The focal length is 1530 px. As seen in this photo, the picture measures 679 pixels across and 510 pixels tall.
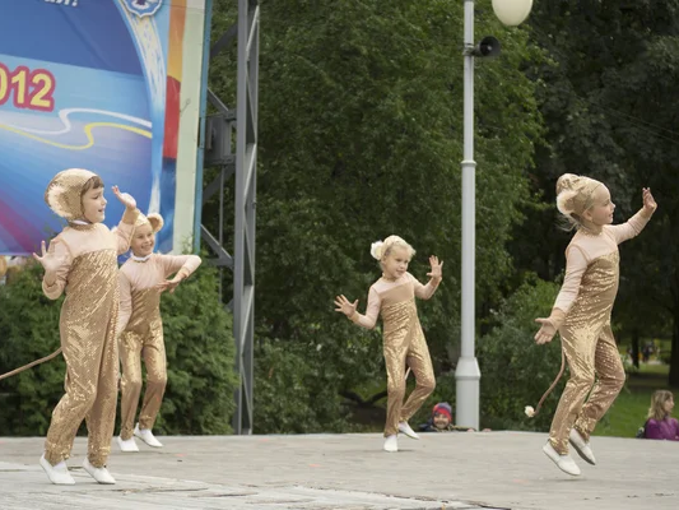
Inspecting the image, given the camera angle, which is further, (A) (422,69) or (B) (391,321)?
(A) (422,69)

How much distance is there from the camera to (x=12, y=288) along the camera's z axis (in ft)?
58.1

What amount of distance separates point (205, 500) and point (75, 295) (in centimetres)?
195

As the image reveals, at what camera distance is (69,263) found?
31.6 feet

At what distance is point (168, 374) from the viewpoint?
17769mm

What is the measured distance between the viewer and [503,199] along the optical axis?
2979 cm

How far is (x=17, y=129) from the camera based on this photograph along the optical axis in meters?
17.7

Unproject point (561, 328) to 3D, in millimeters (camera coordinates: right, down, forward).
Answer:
(1609, 532, 11088)

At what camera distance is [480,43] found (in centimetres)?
1948

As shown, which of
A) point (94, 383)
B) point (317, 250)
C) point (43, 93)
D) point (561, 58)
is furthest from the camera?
point (561, 58)

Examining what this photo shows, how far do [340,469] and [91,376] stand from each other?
263 centimetres

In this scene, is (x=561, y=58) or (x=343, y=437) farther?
(x=561, y=58)

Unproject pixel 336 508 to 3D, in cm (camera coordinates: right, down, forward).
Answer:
(-1, 132, 797)

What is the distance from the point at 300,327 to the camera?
28418mm

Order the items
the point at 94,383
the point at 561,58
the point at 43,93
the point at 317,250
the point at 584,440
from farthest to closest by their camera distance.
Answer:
the point at 561,58 → the point at 317,250 → the point at 43,93 → the point at 584,440 → the point at 94,383

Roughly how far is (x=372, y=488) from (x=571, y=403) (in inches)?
77.3

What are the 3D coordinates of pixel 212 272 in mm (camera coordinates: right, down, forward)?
(-1613, 218, 19318)

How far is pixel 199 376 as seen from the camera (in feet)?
61.2

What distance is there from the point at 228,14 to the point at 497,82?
551cm

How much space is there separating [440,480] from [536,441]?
17.9 ft

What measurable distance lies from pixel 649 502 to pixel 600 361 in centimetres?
251

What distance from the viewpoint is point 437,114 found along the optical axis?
2886 centimetres

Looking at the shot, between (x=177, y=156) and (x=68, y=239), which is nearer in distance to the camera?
(x=68, y=239)
